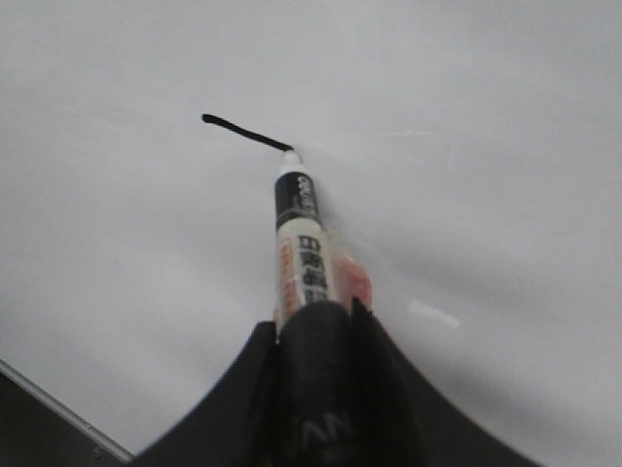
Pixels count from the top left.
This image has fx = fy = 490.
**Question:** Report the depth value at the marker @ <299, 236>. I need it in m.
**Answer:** 0.142 m

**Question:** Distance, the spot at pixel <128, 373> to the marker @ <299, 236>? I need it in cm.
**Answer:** 25.2 cm

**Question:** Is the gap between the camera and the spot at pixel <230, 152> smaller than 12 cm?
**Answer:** no

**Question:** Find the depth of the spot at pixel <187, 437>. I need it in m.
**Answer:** 0.069 m

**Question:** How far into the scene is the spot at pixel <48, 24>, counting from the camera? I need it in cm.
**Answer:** 22.4 cm

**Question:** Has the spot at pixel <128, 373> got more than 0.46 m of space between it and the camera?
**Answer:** no

